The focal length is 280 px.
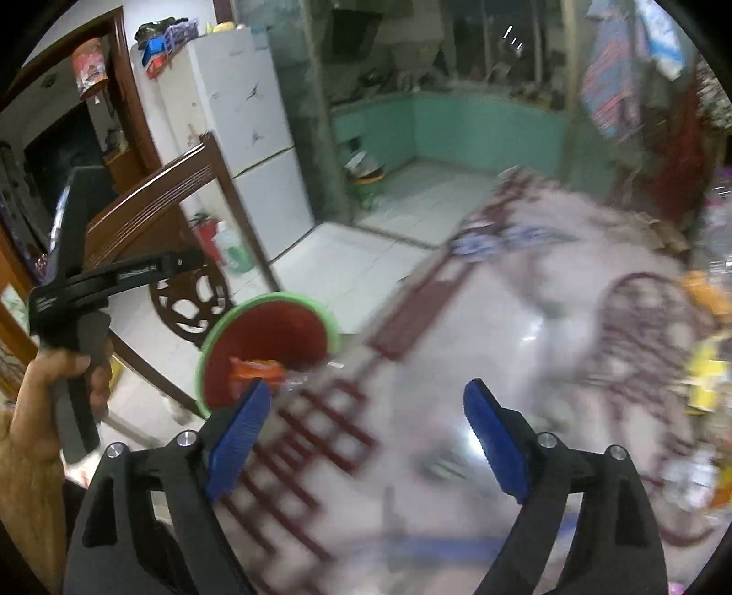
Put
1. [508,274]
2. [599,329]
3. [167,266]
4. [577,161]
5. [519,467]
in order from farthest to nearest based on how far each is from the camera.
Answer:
[577,161] > [508,274] > [599,329] > [167,266] > [519,467]

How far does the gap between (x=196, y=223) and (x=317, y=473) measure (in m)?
1.949

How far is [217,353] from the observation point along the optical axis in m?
0.438

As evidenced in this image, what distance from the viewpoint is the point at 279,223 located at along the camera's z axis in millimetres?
1658

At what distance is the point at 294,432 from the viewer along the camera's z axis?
0.753 feet

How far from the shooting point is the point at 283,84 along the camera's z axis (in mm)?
1257

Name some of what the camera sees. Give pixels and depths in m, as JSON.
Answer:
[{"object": "patterned table", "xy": [503, 366], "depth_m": 0.246}, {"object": "bin", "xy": [206, 357], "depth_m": 0.413}, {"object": "orange wrapper", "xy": [254, 368], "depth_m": 0.479}]

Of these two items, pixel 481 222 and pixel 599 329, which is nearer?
pixel 599 329

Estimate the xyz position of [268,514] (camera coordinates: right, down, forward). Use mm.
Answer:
(-82, 171, 178)

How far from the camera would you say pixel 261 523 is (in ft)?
0.563

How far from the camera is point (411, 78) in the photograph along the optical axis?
2.210m

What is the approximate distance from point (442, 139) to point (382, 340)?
107.34 inches

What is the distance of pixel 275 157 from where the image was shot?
141.3 centimetres

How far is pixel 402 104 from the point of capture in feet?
6.779

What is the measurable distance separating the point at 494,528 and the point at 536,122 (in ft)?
8.603

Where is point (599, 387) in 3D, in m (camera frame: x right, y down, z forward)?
(0.237, 0.080, 0.206)

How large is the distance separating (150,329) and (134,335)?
18.0cm

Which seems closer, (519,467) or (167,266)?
(519,467)
